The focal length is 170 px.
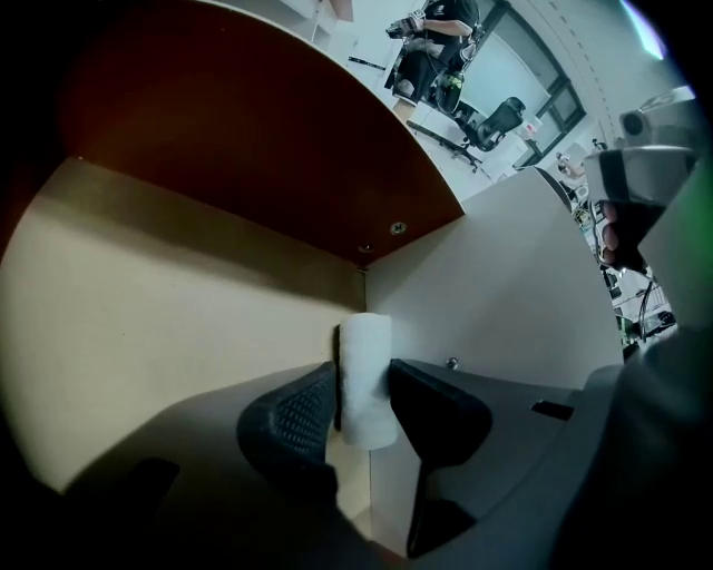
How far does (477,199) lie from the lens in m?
0.092

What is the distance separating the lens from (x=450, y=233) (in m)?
0.103

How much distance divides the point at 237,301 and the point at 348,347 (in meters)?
0.072

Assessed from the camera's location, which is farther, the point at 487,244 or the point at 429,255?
the point at 429,255

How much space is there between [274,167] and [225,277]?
6.8 cm

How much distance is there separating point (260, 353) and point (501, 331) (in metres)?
0.132

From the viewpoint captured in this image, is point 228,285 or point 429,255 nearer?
point 228,285

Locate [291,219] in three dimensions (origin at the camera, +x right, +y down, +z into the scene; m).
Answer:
(-0.044, -0.042, 0.103)

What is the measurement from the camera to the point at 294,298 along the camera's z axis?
0.362 ft

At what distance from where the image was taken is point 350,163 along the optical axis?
0.232 ft

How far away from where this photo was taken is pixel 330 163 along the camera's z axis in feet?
0.231

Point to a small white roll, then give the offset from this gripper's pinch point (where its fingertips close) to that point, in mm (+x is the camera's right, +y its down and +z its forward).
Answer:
(365,353), offset (-3, -11, -12)

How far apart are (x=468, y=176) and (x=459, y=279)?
2.415 meters

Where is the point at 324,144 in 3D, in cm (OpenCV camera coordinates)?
(-1.7, -7.0, 7.0)

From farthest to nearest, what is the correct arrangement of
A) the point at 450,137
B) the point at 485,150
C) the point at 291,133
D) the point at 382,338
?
the point at 450,137, the point at 485,150, the point at 382,338, the point at 291,133

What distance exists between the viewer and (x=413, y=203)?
0.093 meters

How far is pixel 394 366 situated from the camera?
9.5 cm

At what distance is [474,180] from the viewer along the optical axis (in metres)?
1.660
